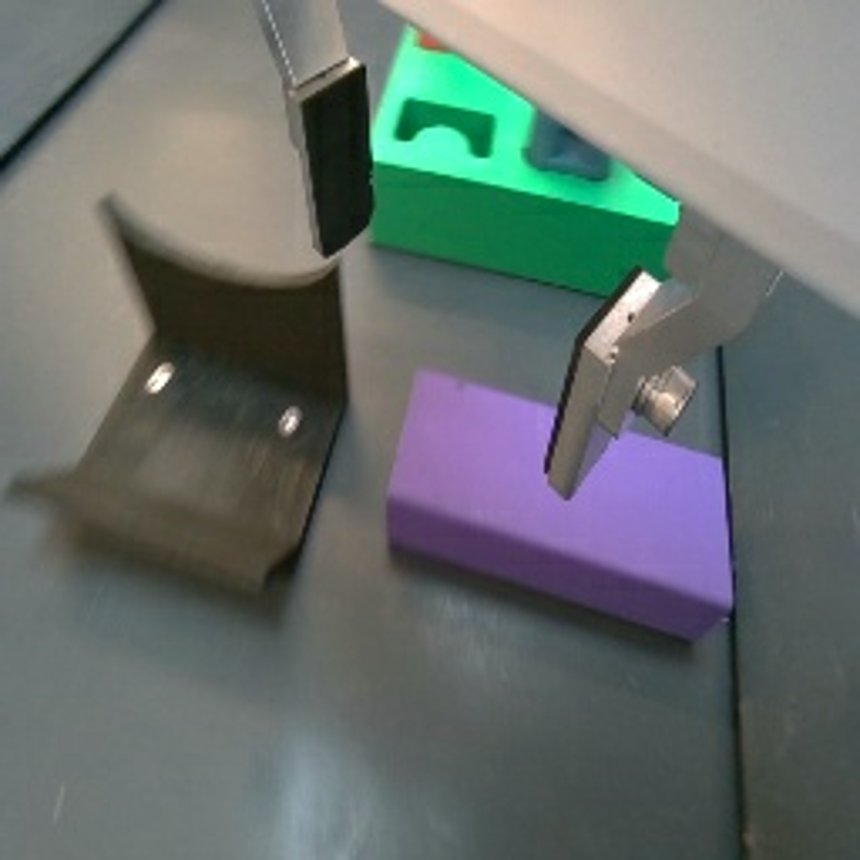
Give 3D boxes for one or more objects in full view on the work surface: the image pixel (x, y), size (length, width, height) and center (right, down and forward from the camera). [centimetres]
1. purple block: [646, 535], [14.8, 6.0, 3.5], [5.8, 2.8, 25.3] cm
2. black metal bracket: [209, 461], [11.9, 10.4, 6.2], [-11.2, -0.3, 24.7] cm

